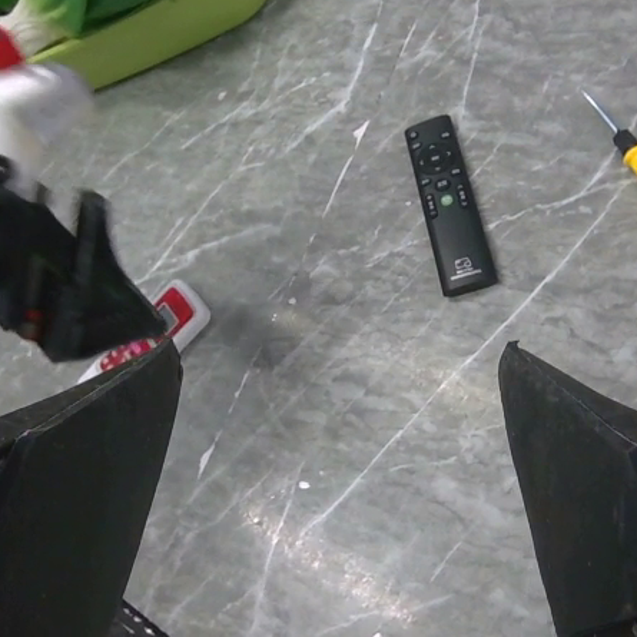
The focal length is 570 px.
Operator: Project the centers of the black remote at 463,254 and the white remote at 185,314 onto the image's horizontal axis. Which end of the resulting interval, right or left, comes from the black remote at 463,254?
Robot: right
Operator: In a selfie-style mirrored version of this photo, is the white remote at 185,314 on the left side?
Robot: no
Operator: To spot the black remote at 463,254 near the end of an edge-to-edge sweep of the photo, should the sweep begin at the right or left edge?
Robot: left
